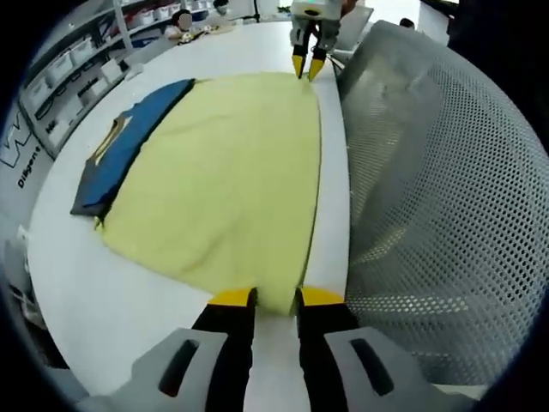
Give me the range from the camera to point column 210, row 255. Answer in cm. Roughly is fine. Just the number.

14

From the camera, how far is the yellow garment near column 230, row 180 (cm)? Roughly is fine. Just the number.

17

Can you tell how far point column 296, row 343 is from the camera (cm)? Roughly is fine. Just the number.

10

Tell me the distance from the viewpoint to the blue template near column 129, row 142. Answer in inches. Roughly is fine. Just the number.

8

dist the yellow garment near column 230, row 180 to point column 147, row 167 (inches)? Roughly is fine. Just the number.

5

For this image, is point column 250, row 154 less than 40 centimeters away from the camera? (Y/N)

Y

